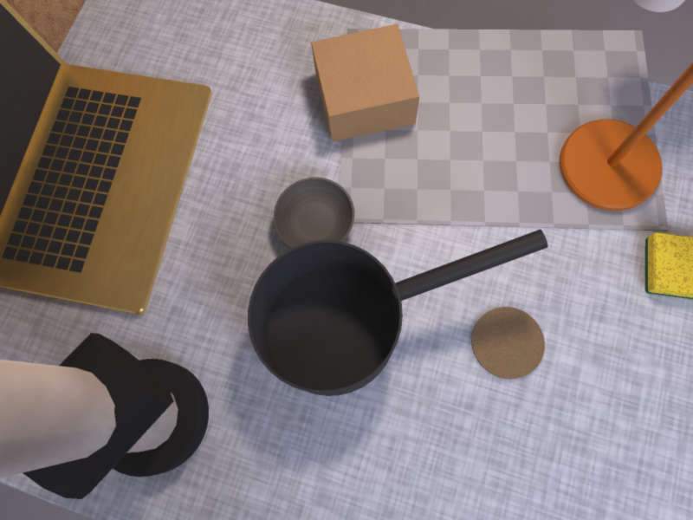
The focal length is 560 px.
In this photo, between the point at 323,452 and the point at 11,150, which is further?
the point at 11,150

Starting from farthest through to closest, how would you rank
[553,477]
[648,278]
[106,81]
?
[106,81]
[648,278]
[553,477]

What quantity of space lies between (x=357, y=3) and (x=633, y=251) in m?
1.310

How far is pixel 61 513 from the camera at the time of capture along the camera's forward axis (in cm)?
132.1

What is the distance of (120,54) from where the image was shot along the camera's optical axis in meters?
0.833

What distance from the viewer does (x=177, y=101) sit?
79.1cm

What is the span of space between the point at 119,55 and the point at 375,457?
0.678 m

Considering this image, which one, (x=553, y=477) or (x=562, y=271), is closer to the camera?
(x=553, y=477)

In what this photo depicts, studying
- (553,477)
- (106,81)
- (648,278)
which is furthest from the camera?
(106,81)

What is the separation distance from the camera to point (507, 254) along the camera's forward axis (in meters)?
0.597

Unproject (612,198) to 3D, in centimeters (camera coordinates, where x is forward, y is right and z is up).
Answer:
(71.6, 34.2, 7.9)

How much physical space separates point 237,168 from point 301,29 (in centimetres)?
24.0

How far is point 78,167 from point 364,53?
419 mm

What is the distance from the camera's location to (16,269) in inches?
28.62

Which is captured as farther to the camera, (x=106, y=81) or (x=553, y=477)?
(x=106, y=81)

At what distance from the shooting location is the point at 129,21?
2.787ft

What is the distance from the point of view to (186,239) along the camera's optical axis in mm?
742

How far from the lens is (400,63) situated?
0.726m

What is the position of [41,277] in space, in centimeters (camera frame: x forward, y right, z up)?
(72.2, -39.6, -2.3)

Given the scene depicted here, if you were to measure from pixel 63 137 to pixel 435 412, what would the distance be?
0.625 meters

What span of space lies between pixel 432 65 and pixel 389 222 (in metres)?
0.249

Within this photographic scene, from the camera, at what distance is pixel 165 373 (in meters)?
0.657

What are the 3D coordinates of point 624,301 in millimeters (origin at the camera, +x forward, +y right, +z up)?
(694, 346, -51)
